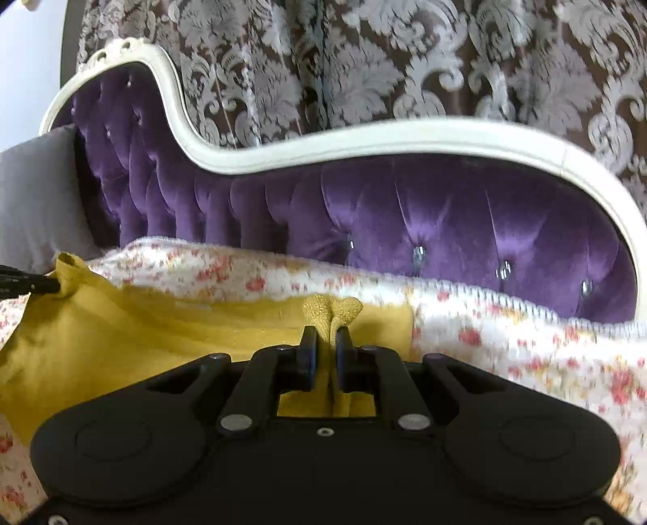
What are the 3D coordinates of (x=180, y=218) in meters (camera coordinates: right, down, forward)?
(-0.289, -0.091, 0.541)

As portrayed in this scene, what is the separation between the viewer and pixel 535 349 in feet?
0.720

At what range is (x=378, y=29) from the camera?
0.263 meters

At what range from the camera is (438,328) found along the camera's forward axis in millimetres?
252

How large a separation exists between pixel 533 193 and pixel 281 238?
32.4 centimetres

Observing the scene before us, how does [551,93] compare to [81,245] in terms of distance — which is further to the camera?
[81,245]

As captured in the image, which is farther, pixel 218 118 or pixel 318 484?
pixel 218 118

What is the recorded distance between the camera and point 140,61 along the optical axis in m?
0.505

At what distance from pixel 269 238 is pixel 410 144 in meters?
0.235

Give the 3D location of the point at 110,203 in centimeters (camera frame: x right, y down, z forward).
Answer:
(-52.3, -14.8, 57.8)

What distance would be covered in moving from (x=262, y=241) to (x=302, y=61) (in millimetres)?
304

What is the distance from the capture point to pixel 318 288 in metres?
0.335

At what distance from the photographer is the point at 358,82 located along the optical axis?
326 mm

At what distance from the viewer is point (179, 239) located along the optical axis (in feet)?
1.821

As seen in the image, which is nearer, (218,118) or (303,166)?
(303,166)

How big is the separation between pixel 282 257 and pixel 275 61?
28.5 cm

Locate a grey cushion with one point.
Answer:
(36, 201)

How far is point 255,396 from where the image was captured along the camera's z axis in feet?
0.215
